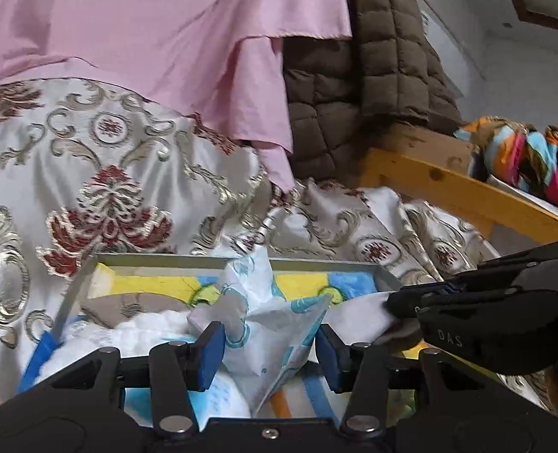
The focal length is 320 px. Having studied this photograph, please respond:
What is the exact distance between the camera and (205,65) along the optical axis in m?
0.73

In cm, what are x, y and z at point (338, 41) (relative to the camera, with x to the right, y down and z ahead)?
(13.3, -41.9, 62.3)

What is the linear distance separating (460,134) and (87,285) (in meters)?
0.70

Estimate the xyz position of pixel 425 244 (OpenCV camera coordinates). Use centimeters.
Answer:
(21.4, 2.3, 43.3)

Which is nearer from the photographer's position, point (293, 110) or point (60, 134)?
point (60, 134)

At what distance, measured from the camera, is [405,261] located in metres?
0.39

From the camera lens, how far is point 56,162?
300mm

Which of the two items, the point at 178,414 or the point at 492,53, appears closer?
the point at 178,414

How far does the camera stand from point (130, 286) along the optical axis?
0.30 metres

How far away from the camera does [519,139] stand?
46.3 centimetres

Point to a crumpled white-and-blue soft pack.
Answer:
(263,303)

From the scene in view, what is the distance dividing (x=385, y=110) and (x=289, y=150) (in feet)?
0.69

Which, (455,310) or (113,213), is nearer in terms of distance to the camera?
(455,310)

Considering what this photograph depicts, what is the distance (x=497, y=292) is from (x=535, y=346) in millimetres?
48

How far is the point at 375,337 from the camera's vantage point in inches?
8.34

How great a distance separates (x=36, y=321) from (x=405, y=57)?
2.388 ft

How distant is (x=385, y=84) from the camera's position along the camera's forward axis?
1.863 feet

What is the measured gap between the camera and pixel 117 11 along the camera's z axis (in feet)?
1.94
